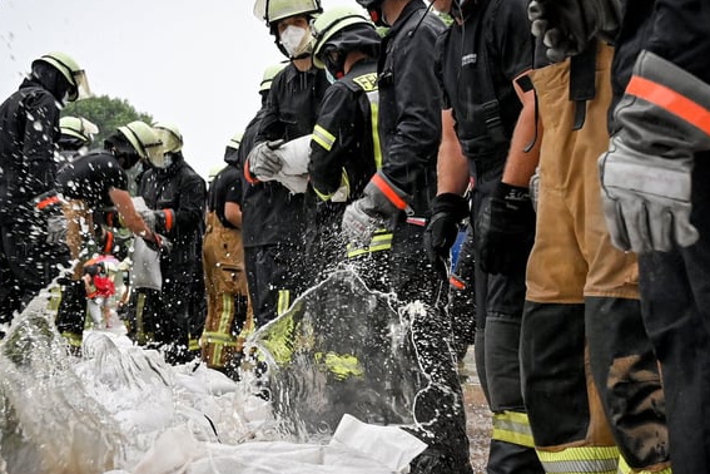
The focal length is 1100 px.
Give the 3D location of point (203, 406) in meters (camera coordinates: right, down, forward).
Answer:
(-0.75, 0.84, 5.49)

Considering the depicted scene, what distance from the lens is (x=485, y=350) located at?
144 inches

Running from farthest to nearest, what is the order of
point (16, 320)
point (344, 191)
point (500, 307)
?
point (344, 191) > point (16, 320) > point (500, 307)

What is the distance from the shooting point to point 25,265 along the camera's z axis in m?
7.70

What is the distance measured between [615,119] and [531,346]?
106 cm

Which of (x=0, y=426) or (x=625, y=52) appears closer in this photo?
(x=625, y=52)

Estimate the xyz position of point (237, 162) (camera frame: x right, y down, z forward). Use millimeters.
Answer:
(-983, -624, 9313)

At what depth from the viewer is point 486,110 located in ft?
12.2

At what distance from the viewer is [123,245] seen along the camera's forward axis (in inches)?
466

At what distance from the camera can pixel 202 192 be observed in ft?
37.0

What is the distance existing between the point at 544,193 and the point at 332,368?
249 cm

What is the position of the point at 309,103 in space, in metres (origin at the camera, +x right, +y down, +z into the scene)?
(-0.27, -0.81, 6.75)

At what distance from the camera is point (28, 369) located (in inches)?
157

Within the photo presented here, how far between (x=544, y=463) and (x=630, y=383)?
0.53 meters

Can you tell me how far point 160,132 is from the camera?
11599mm

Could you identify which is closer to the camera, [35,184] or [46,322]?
[46,322]

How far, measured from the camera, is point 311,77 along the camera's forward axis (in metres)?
6.81

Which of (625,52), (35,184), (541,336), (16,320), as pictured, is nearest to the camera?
(625,52)

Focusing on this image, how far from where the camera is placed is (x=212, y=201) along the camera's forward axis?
411 inches

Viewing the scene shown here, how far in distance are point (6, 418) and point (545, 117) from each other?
82.2 inches

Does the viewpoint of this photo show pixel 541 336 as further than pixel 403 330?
No

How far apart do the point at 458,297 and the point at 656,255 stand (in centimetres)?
451

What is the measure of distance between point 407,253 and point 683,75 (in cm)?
289
